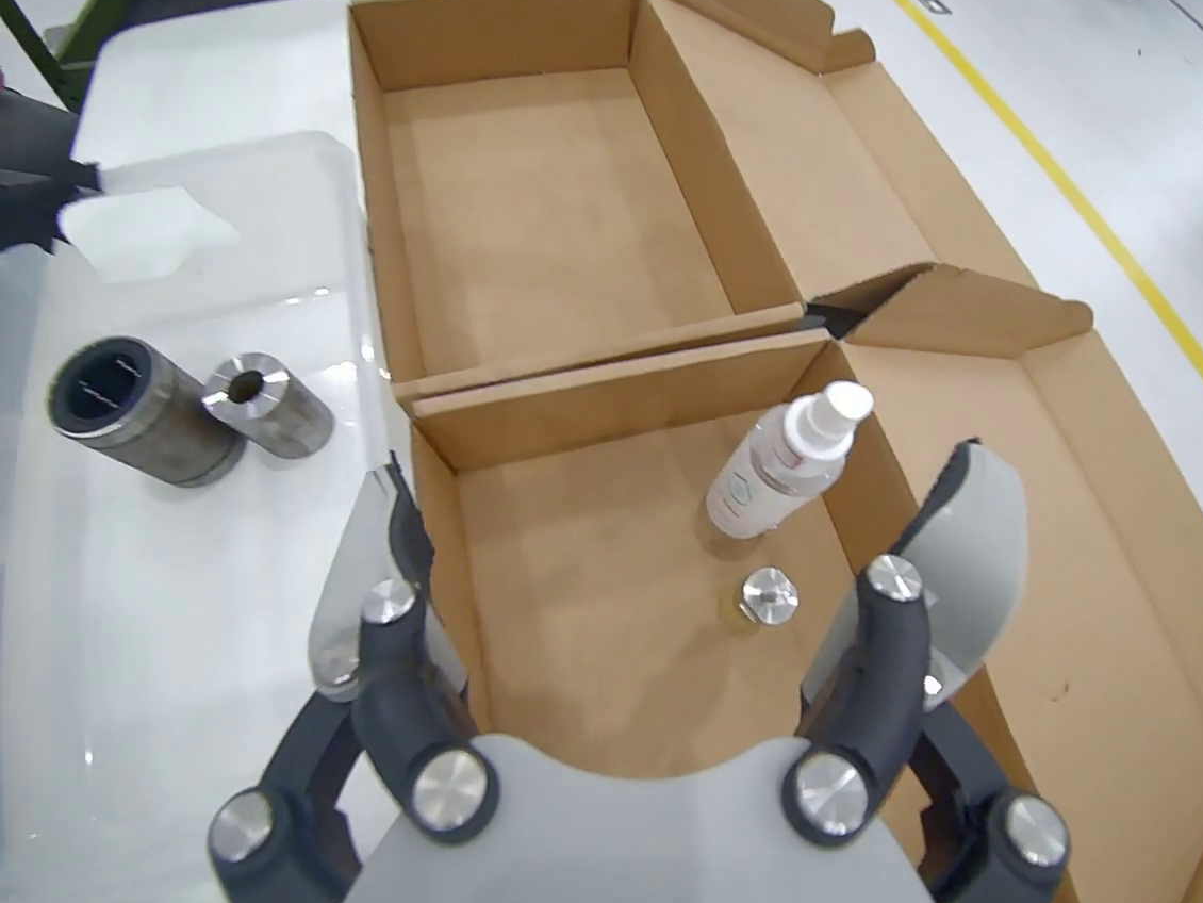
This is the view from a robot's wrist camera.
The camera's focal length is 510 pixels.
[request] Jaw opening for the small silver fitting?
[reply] About 27 mm.
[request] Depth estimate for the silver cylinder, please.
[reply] Roughly 239 mm.
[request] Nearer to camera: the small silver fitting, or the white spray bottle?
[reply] It looks like the white spray bottle is nearer.
